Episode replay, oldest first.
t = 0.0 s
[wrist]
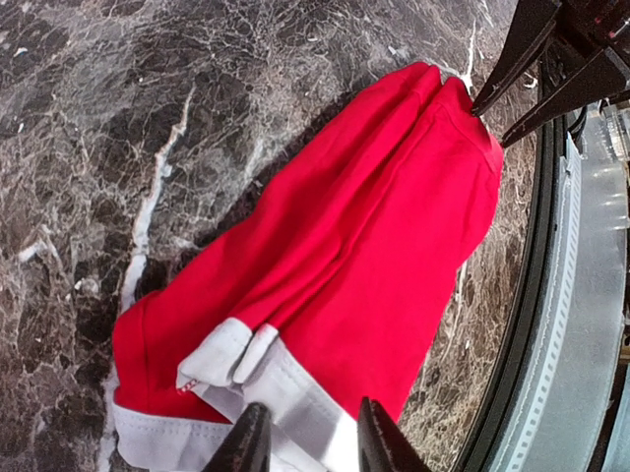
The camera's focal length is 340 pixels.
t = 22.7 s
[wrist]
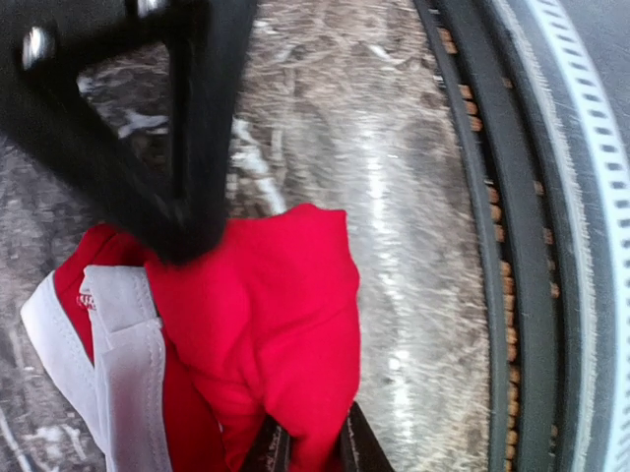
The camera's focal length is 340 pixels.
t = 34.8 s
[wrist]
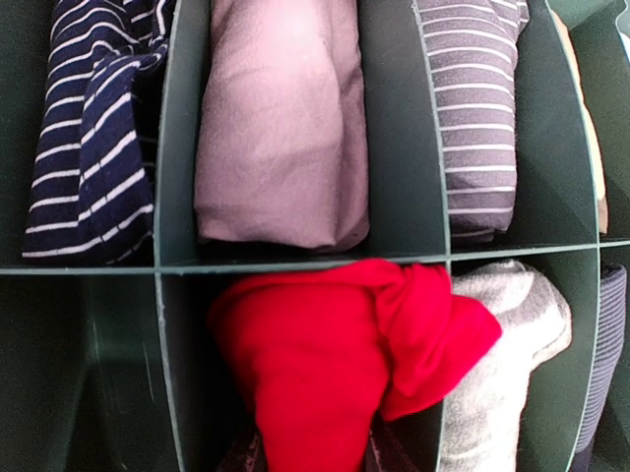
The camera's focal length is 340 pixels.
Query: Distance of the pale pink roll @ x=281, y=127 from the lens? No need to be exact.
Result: 85 millimeters
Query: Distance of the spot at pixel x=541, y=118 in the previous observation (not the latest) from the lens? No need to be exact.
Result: 136 millimeters
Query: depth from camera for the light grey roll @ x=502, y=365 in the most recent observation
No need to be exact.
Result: 79 millimeters
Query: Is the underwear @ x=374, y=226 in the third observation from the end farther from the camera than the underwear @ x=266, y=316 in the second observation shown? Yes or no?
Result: yes
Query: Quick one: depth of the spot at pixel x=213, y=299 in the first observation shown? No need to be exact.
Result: 103 millimeters
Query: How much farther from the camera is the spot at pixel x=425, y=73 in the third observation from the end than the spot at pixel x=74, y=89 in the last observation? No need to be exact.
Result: 94 millimeters
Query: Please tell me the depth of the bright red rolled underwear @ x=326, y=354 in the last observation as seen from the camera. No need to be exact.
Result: 64 millimeters
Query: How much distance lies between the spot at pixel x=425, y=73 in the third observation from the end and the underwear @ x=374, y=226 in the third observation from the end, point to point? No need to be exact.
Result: 101 millimeters
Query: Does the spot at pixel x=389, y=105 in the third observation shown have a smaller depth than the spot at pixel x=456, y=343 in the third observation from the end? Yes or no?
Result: yes
